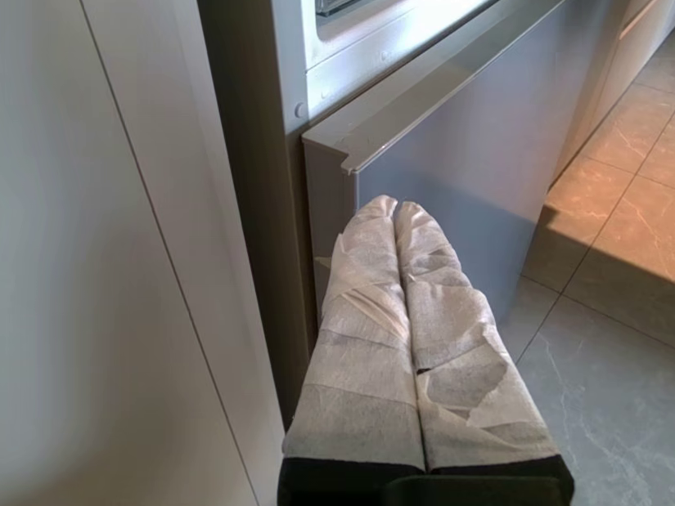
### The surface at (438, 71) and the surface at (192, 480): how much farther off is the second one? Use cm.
I'd say 6.7 centimeters.

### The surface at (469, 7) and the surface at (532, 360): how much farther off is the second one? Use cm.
I'd say 61.5 centimeters.

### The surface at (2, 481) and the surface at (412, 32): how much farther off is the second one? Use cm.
I'd say 13.8 centimeters.

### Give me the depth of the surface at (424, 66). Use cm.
Somewhere near 44.9 centimeters.

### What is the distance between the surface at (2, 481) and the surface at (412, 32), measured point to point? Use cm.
roughly 44.2 centimeters

